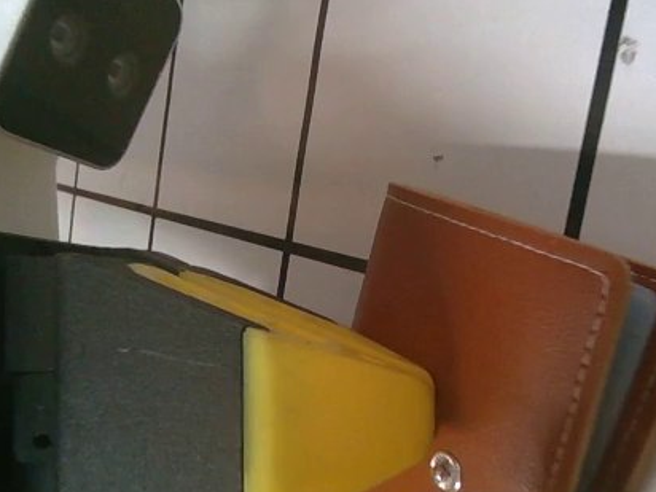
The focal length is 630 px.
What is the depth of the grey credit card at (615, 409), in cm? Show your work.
Actual size ≈ 3.6 cm
Edge pixels: (597, 475), (648, 291)
Size in pixels = √((648 - 597)² + (475 - 291)²) = 191 px
Depth = focal length × actual size / size in pixels = 630 × 3.6 / 191 = 11.9 cm
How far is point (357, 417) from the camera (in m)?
0.109
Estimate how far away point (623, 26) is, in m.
0.126
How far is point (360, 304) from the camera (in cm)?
15.7
